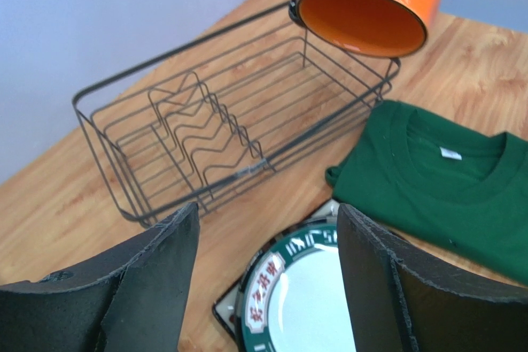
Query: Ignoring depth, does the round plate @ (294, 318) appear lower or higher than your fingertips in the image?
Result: Lower.
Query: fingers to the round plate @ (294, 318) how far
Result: 257 millimetres.
